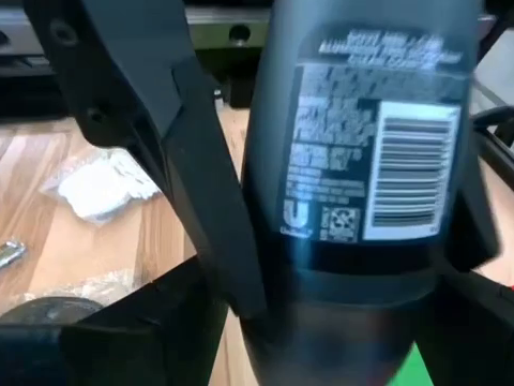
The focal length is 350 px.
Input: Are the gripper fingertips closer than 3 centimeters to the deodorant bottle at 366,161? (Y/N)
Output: N
